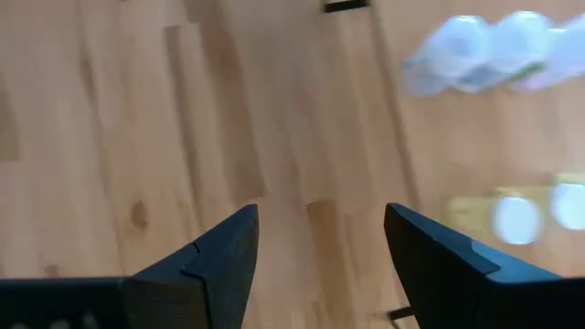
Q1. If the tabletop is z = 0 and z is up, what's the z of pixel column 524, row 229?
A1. It's 0.016 m up.

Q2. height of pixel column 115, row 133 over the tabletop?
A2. Its height is 0.000 m.

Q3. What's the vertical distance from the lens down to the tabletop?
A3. The camera is at 0.365 m.

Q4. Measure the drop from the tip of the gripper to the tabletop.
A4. I'd estimate 0.256 m.

